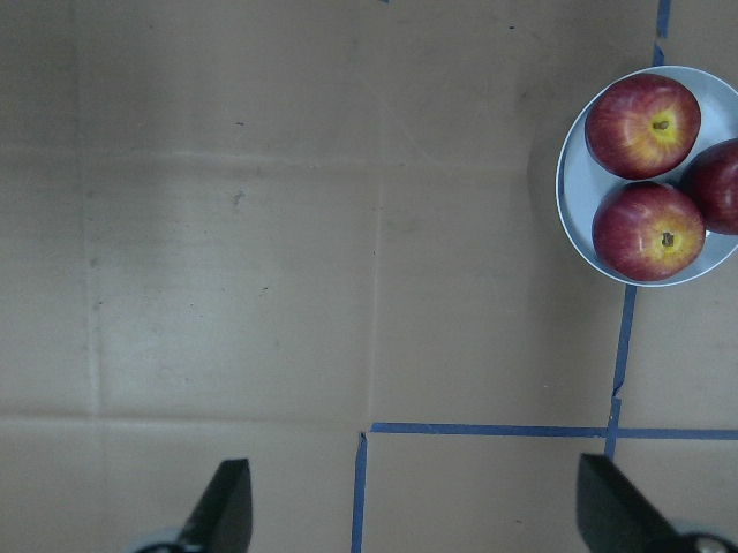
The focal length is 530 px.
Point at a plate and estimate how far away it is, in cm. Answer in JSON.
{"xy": [582, 181], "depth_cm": 45.8}
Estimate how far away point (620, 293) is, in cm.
48.2
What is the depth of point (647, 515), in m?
0.113
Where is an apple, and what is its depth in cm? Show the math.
Pixel: (641, 127)
Edges: (606, 89), (680, 162)
Span in pixels = √((680 − 606)² + (162 − 89)²) = 104 px
Physical span ≈ 7.8 cm
Distance = focal length × physical span / span in pixels = 530 × 7.8 / 104 = 39.8 cm
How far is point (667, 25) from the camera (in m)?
0.445
